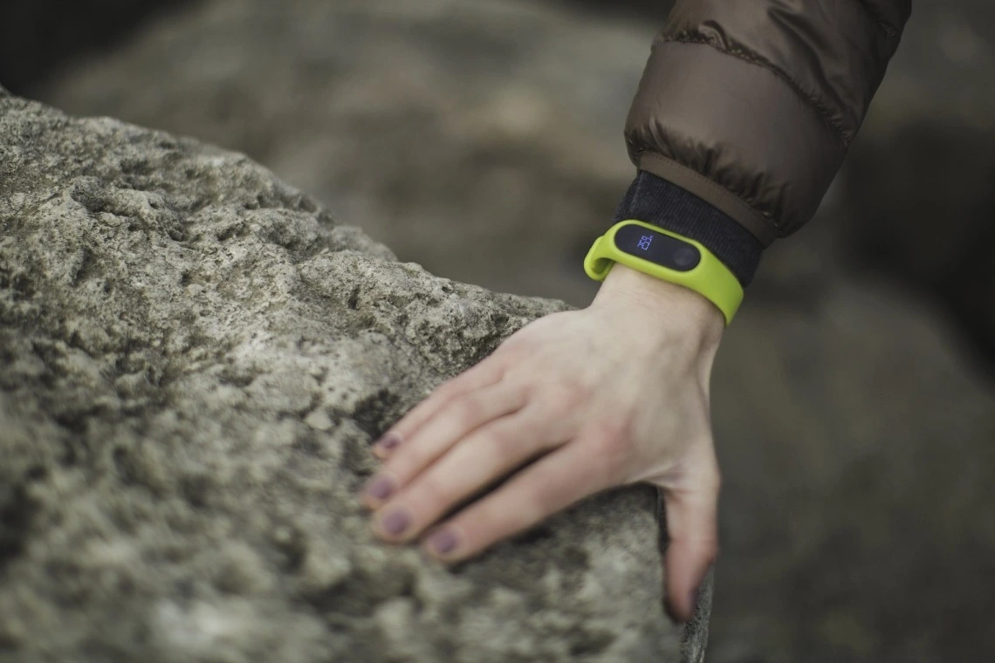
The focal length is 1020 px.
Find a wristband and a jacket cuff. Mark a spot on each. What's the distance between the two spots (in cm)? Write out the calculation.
Wristband: pixel (666, 263), depth ≈ 42.5 cm
Jacket cuff: pixel (691, 222), depth ≈ 43.2 cm
Difference across the image ≈ 2.1 cm
Depth difference = 43.2 − 42.5 = 0.7 cm
Total distance = √(difference across the image² + depth difference²) = √(2.1² + 0.7²) = 2.2 cm
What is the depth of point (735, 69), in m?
0.429
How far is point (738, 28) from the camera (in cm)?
42.8
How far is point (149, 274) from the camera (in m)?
0.424
